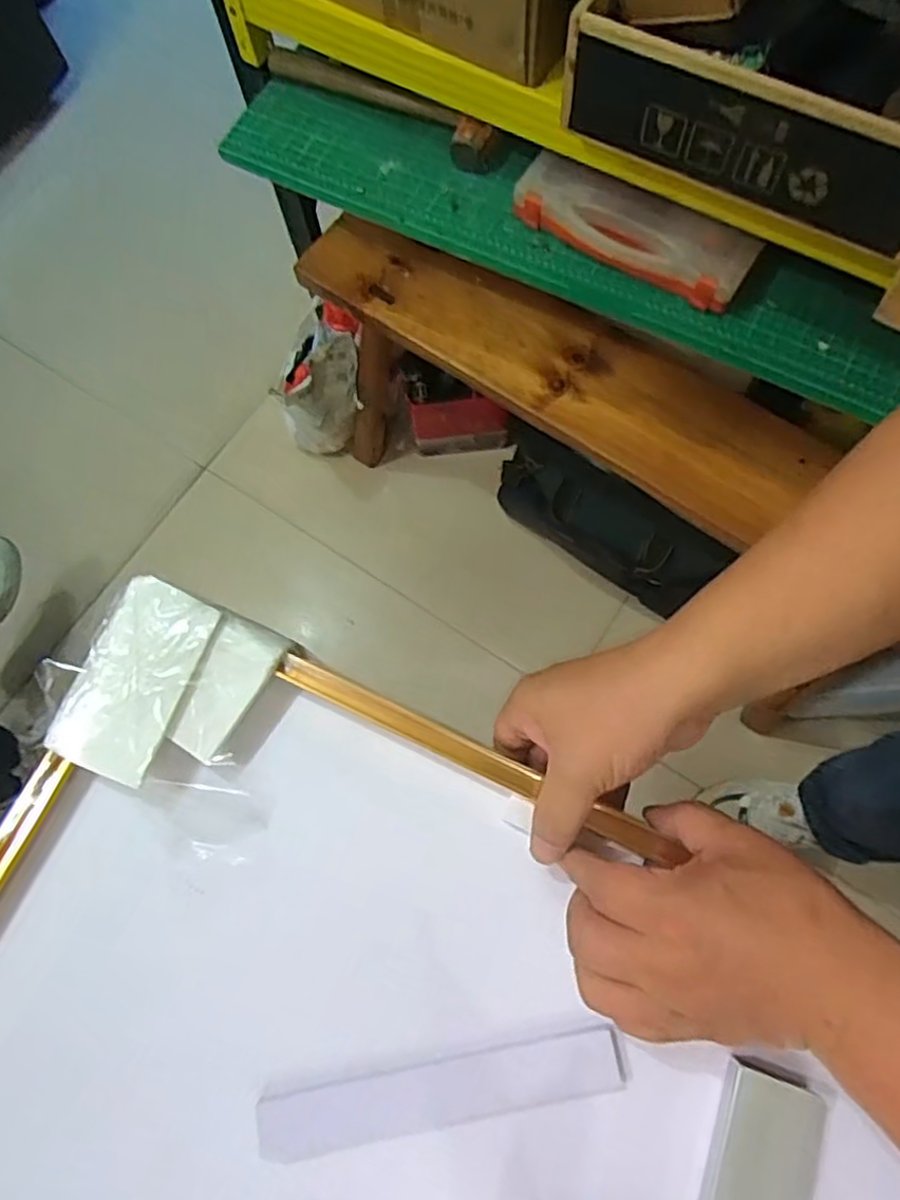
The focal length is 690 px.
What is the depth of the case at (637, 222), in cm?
72.2
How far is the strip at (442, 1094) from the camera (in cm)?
36.1
